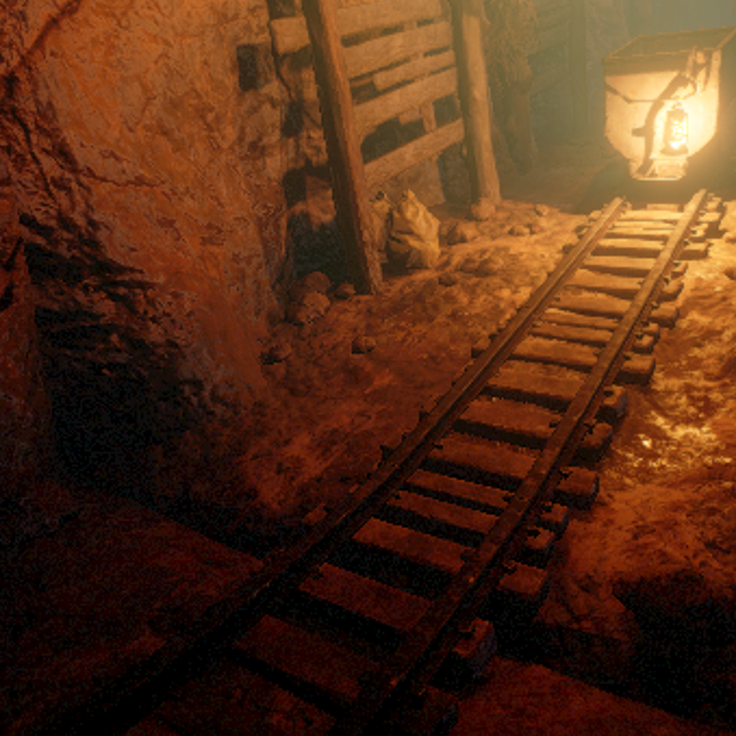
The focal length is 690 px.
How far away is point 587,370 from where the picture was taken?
14.7ft

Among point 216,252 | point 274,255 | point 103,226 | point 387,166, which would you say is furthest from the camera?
point 387,166

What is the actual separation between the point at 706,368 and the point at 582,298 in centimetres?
117

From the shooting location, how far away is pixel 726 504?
3.27 metres

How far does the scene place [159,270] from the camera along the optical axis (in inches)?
177

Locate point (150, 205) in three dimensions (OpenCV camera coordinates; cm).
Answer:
(-144, -109, 454)

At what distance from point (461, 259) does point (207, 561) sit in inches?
160

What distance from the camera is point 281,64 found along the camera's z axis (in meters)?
5.68

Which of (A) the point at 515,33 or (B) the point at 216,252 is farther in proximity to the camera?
(A) the point at 515,33

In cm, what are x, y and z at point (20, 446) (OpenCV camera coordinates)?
(-188, 41, 382)

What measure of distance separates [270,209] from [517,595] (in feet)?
13.6

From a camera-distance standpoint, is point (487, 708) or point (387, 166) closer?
point (487, 708)

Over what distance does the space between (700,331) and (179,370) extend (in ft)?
11.5

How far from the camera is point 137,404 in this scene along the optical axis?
4528 mm

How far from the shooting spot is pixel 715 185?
271 inches

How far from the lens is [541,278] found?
5.68 metres

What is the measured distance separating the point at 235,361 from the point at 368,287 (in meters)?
1.79

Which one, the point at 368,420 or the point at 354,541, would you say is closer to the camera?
the point at 354,541

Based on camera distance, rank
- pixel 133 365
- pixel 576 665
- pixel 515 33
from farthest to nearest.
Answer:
pixel 515 33
pixel 133 365
pixel 576 665

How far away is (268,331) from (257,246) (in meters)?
0.72

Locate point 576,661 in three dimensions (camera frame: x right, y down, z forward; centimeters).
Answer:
(84, 117, 290)

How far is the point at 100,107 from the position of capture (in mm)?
4109

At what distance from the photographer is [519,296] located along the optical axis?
18.0ft
